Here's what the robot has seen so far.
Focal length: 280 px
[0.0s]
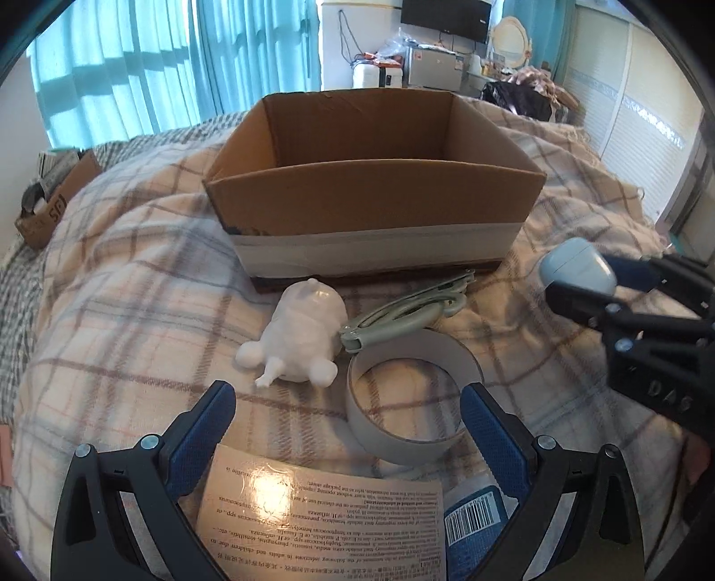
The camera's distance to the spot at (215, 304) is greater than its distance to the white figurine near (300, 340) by 2.3 cm.
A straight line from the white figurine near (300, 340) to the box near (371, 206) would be 8.5 cm long.
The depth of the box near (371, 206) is 14.9 cm.
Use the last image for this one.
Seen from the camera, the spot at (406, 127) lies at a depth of 26.4 cm.
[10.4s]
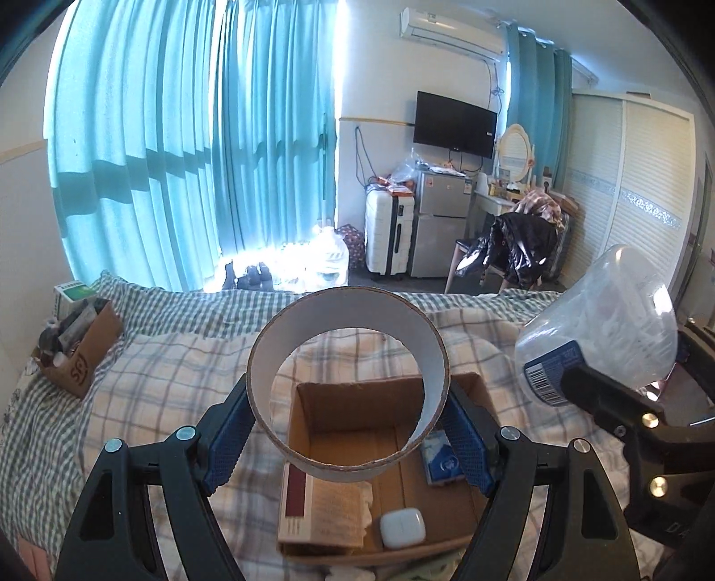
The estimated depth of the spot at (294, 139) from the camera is 181.6 cm.
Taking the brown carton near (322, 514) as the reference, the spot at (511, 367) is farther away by 19.4 cm.
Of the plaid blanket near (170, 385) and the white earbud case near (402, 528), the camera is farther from the plaid blanket.
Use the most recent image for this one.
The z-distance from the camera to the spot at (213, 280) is 179.2 cm.
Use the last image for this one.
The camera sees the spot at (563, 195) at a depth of 174.2 cm.
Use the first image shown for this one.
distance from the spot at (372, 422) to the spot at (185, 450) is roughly 8.7 cm
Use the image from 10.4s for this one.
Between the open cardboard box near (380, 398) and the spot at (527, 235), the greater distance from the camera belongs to the spot at (527, 235).
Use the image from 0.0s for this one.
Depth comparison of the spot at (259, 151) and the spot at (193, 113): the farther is the spot at (193, 113).
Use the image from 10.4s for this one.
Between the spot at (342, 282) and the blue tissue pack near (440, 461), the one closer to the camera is the blue tissue pack near (440, 461).
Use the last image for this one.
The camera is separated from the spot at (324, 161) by 195.6 cm.
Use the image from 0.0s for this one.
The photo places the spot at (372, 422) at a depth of 12.4 cm.
